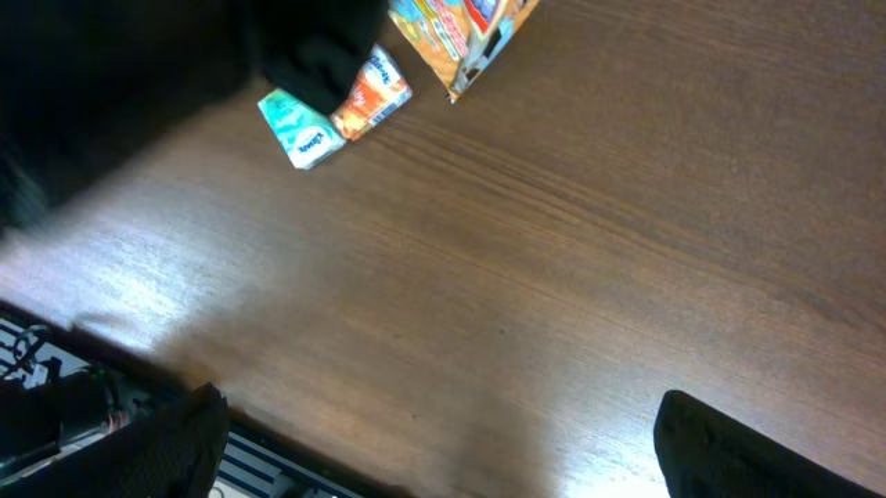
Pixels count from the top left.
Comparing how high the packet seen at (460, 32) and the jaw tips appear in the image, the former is higher.
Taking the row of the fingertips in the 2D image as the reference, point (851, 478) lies below it.
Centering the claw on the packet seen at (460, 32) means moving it 2 centimetres right and 8 centimetres up.
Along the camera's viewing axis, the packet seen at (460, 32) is 38 centimetres out.
